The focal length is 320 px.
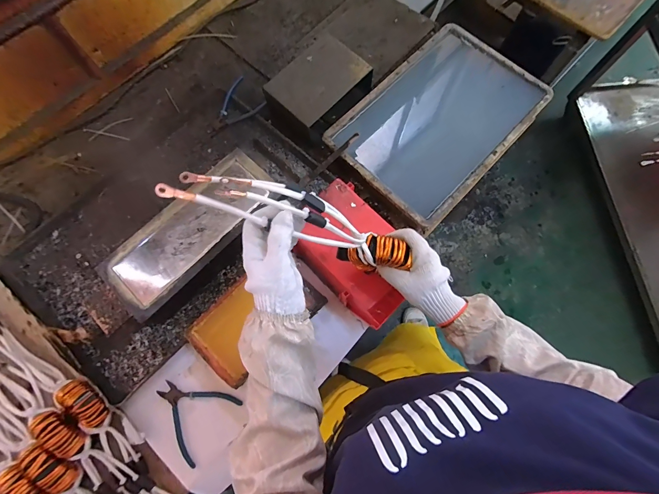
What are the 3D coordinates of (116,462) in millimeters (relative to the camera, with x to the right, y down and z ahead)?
(-361, 367, 538)

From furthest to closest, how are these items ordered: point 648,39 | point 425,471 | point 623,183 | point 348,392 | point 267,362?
point 623,183, point 648,39, point 348,392, point 267,362, point 425,471

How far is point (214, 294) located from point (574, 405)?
1.851 feet

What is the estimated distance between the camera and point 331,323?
612 millimetres

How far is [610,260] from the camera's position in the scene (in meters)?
1.313

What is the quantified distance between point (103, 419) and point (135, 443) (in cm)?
6.9

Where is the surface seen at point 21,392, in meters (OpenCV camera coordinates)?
(-0.537, 0.253, 0.553)

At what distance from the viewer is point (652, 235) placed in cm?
127.9

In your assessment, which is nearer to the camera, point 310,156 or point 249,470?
point 249,470

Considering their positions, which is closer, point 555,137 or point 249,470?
point 249,470

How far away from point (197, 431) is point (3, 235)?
1.936ft

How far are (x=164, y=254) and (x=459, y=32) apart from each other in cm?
79.4

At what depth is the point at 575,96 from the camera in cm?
152.5

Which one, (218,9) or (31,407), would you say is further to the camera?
(218,9)

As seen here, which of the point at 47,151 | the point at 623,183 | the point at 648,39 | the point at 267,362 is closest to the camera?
the point at 267,362

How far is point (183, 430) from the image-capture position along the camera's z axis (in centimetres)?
56.4

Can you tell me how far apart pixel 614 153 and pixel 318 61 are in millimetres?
1528

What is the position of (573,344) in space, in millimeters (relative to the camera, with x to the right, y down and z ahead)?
(1004, 401, 1304)

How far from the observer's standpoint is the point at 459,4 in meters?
1.780

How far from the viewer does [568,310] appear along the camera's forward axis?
1.346m

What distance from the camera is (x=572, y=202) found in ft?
4.754

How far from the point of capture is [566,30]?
2.971 ft

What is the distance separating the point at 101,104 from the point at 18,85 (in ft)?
0.497
